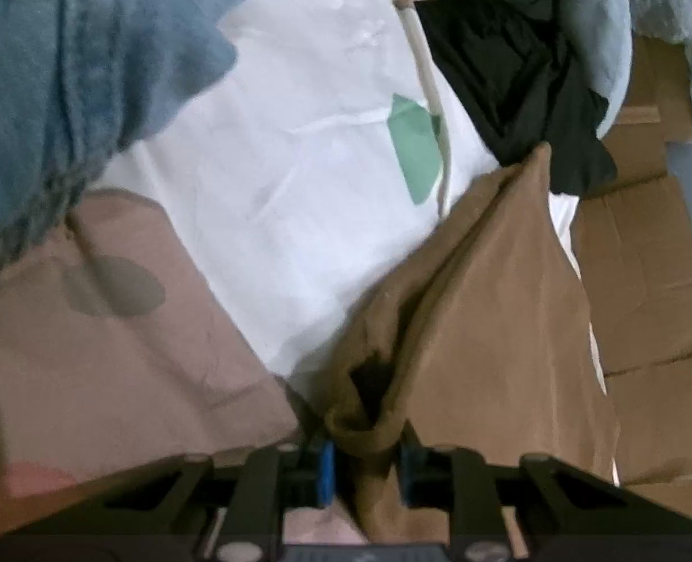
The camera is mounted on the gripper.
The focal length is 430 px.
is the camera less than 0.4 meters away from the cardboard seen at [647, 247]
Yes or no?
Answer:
no
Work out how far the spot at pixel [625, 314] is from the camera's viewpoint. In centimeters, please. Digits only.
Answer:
54.6
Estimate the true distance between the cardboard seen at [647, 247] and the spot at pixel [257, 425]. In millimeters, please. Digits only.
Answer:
637
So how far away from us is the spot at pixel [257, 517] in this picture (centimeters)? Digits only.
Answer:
6.3
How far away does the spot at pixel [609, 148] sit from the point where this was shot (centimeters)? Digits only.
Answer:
53.4
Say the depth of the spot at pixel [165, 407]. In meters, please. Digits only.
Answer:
0.103
